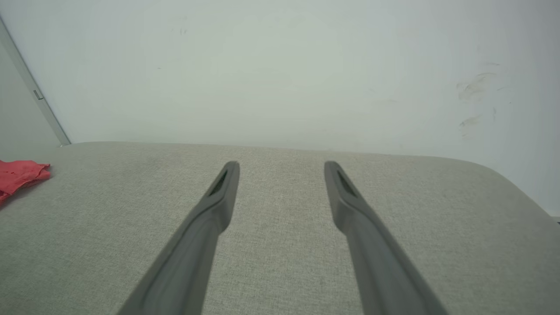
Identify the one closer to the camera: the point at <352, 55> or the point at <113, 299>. point at <113, 299>
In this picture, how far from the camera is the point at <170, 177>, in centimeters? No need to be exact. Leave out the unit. 39
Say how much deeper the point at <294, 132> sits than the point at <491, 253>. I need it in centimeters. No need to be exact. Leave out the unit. 41
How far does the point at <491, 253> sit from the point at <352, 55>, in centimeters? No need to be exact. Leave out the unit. 46
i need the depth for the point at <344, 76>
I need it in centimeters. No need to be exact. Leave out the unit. 54
